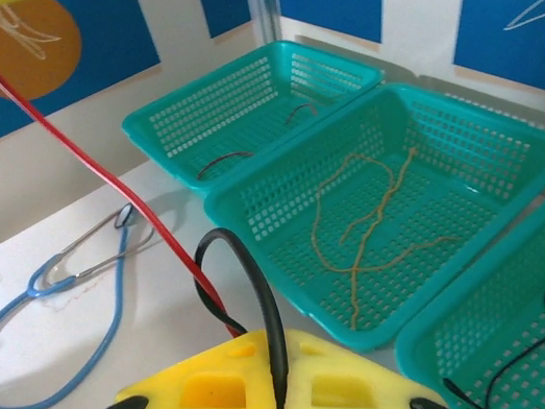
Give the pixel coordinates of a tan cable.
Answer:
(368, 216)

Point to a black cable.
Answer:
(254, 279)

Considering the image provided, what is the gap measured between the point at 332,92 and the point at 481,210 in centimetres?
32.1

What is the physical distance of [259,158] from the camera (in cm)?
51.4

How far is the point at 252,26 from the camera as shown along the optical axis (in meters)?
0.815

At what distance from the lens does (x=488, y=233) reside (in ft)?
1.237

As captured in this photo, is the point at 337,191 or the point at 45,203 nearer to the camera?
the point at 337,191

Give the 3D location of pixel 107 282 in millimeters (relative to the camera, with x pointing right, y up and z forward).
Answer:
(-221, -104, 549)

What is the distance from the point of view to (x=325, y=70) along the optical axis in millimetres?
706

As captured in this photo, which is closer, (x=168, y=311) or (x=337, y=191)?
(x=168, y=311)

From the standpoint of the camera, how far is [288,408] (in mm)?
62

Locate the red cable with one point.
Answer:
(102, 171)

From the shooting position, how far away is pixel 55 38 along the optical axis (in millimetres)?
610

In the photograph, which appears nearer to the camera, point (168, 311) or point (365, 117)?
point (168, 311)

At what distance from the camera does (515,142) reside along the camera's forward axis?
48.3cm

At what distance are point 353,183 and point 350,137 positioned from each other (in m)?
0.067

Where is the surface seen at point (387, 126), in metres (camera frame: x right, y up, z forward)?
(0.170, 0.115, 0.607)

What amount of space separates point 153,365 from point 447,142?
18.38 inches

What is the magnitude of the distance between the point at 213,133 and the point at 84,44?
24.6 cm

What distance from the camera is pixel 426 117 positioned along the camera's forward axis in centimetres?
56.7
